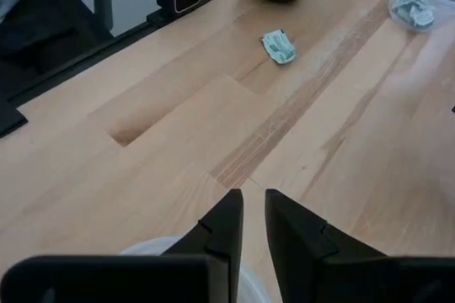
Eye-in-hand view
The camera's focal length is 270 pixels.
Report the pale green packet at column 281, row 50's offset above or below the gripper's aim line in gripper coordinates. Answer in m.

Move the gripper 0.058m up.

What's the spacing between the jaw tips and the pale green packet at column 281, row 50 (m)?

0.250m in a straight line.

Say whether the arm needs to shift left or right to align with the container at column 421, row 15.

right

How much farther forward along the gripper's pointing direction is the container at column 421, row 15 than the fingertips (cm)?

That'd be 32.5cm.

